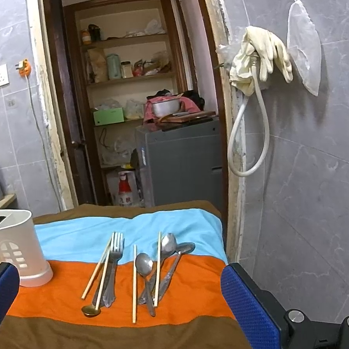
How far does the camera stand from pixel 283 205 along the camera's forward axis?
858 millimetres

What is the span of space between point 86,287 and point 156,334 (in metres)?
0.152

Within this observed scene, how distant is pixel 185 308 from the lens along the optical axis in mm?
305

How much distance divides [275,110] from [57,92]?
849 mm

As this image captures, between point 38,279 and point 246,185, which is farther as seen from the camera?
point 246,185

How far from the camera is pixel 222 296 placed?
32.2 cm

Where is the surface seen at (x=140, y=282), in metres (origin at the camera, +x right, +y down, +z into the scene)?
(-0.051, 0.177, 0.365)

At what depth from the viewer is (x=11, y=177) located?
0.826 m

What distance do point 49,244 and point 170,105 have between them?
1.254 meters

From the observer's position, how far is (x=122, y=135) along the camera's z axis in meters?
2.095

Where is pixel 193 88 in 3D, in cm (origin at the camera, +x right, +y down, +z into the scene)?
(18.5, -71.5, 194.1)

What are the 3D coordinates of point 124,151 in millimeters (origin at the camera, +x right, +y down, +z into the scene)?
(-442, -203, 2096)

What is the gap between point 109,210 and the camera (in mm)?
600

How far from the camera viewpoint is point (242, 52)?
2.414 ft

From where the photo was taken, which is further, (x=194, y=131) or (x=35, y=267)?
(x=194, y=131)

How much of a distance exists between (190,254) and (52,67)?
2.850ft

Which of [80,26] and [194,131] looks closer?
[194,131]

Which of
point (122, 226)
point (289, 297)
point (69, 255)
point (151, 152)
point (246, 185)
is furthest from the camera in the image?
point (151, 152)

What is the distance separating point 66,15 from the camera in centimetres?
165.5

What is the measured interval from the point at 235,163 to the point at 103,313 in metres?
0.812

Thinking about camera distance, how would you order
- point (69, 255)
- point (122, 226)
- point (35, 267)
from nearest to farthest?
point (35, 267)
point (69, 255)
point (122, 226)

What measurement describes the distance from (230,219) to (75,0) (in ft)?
7.181

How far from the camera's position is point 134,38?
192.3 centimetres
